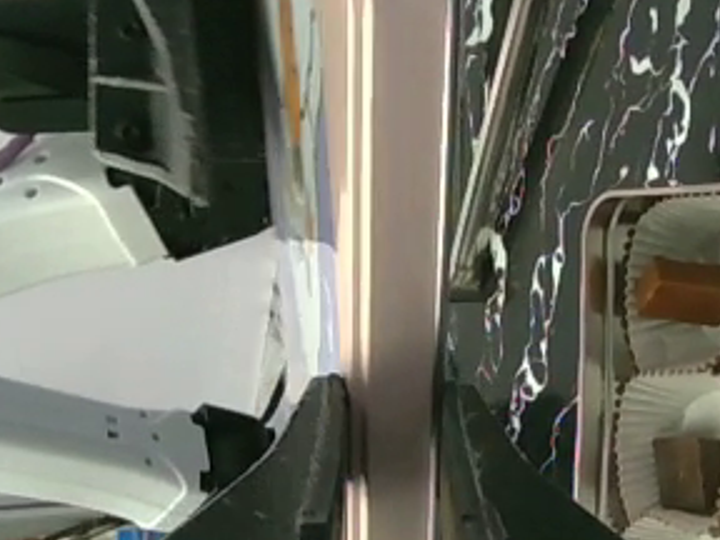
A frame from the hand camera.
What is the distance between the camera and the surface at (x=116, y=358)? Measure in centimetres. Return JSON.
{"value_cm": 95.5}
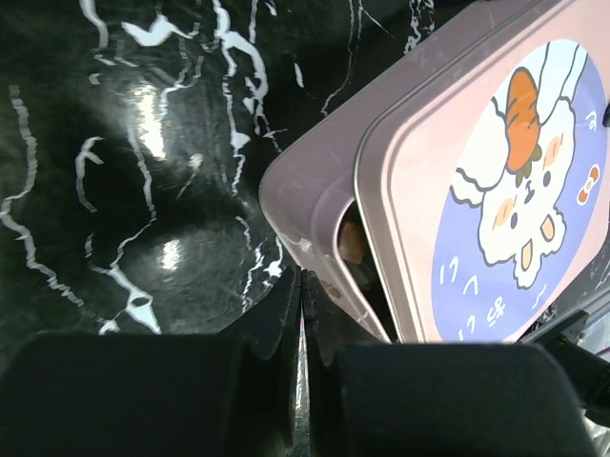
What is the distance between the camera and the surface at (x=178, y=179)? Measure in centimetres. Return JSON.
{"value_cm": 15.2}
